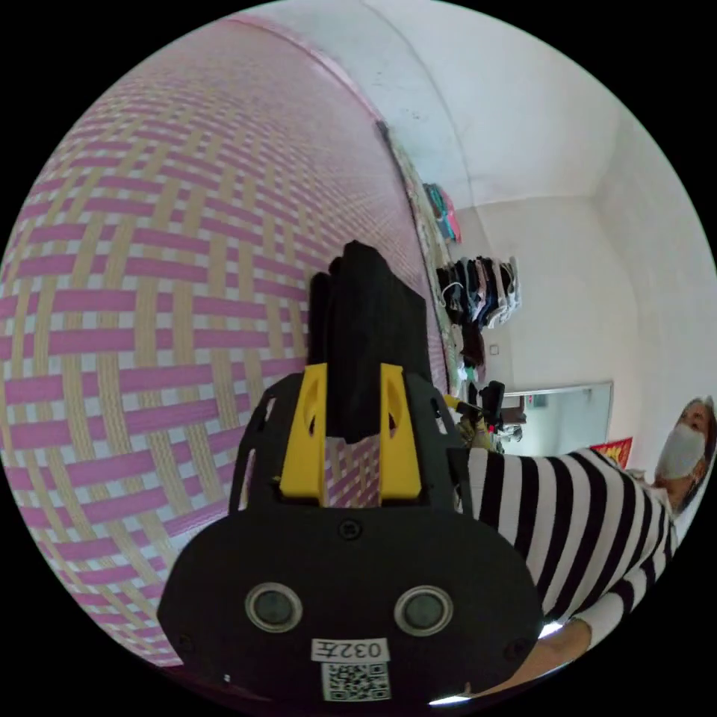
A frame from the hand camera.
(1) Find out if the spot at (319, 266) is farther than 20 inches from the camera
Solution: Nope.
